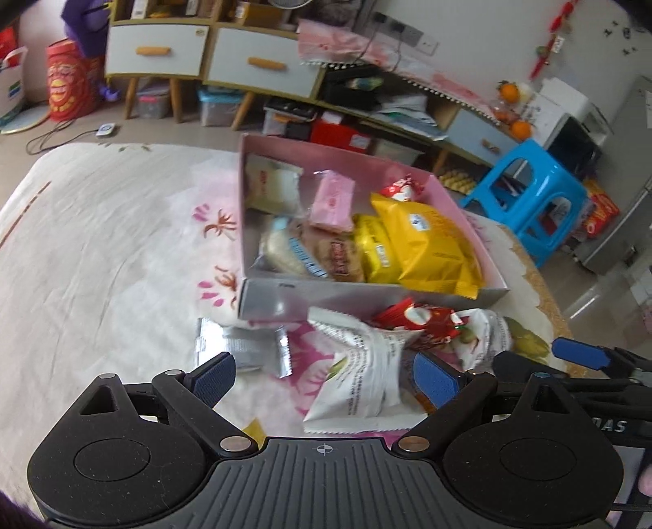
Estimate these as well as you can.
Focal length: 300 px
<question>please estimate depth for the surface at (424, 86)
Report lengths in m. Return JSON.</question>
<answer>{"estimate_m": 0.888}</answer>
<question>how far away is the surface at (431, 131) from the camera in this shot
Report lengths in m. Return JSON.</question>
<answer>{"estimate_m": 1.016}</answer>
<question>Can you measure the surface at (259, 178) to the surface at (228, 114)? Report lengths in m. Return JSON.</question>
<answer>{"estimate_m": 0.884}</answer>
